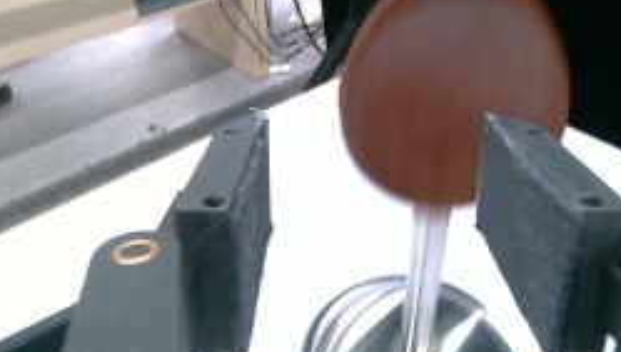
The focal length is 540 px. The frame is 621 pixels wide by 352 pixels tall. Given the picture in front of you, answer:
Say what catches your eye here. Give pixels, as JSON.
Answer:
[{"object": "spoon bowl", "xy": [457, 78]}]

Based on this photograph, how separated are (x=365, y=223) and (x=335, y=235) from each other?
0.03 metres

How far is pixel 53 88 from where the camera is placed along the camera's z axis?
1785mm

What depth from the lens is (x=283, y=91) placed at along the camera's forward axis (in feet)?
5.71

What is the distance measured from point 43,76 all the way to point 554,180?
2.04 metres

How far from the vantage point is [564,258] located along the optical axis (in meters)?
0.08

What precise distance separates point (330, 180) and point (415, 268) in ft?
0.64

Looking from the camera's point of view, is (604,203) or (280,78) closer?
(604,203)

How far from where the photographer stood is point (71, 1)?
4.289ft

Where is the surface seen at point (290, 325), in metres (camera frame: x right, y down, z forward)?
(-0.014, 0.103, 0.387)

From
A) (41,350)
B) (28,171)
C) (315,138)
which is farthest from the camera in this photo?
(28,171)

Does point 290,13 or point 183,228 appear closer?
point 183,228

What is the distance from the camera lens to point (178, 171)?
20.78 inches

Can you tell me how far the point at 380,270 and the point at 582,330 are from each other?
345 millimetres

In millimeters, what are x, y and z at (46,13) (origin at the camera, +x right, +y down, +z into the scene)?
(-639, -393, 1286)

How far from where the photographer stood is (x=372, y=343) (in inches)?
14.36

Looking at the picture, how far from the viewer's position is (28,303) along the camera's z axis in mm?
412

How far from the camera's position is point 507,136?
0.10 metres
